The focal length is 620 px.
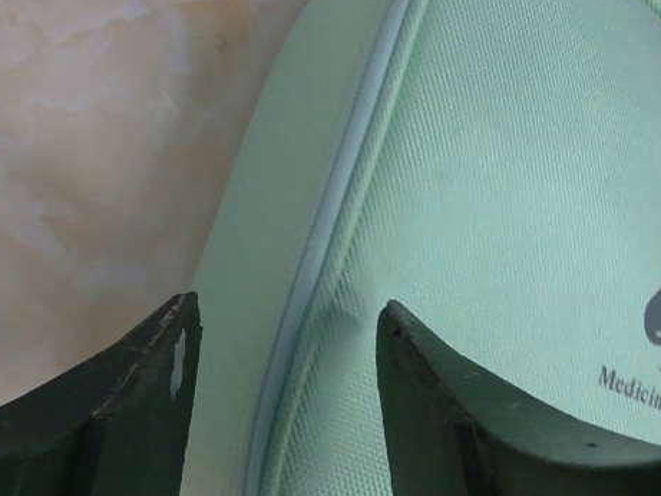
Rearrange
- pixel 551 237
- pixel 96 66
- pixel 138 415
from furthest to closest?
pixel 96 66 > pixel 551 237 > pixel 138 415

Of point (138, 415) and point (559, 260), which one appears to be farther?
point (559, 260)

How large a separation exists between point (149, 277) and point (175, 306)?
0.314 feet

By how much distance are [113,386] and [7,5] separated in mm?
163

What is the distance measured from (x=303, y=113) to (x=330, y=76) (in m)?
0.01

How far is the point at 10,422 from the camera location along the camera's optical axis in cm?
7.3

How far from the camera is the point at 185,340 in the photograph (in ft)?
0.42

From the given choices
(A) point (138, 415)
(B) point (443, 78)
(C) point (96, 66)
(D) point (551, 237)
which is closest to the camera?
(A) point (138, 415)

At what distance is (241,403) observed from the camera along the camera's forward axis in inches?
5.93

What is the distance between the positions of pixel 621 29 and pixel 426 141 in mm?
91

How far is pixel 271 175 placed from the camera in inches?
7.25

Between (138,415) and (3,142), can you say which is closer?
(138,415)

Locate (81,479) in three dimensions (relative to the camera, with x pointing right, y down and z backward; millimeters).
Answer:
(-27, 25, -66)

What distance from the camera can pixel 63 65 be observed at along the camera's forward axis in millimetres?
204

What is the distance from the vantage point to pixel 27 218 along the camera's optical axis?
199 millimetres

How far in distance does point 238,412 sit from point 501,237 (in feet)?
0.29

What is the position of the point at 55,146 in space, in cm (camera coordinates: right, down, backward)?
(-9.4, -3.4, -20.3)

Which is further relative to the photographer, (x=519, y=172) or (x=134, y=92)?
(x=134, y=92)

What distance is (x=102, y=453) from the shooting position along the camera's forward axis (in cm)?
7.1

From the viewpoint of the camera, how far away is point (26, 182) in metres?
0.20

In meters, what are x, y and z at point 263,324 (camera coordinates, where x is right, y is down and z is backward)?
(-0.017, 0.019, -0.154)

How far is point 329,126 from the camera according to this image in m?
0.17

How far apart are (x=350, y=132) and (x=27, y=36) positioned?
0.398 ft
